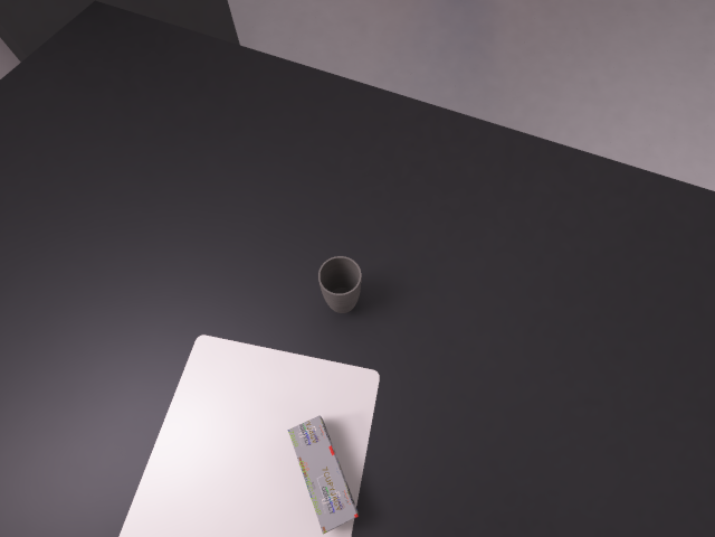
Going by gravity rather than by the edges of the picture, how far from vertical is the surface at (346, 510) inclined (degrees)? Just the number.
90
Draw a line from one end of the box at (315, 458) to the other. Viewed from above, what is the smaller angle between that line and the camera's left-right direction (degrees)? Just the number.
66
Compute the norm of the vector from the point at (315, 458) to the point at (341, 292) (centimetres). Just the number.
19
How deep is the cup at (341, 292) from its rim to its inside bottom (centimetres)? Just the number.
7
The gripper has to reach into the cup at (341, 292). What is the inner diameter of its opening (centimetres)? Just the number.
4
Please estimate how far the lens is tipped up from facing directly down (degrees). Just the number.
26
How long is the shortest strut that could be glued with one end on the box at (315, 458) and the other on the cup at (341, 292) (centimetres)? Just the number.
12
